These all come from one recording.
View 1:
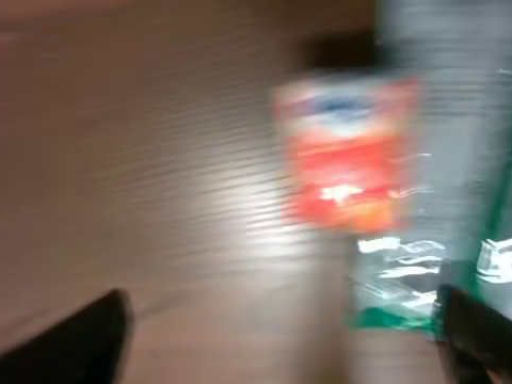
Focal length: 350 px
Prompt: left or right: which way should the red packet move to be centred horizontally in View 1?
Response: left

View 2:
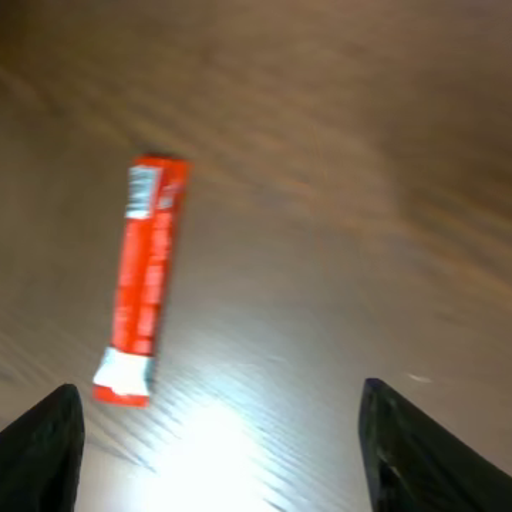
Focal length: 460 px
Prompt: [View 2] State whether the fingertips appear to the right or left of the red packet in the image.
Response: right

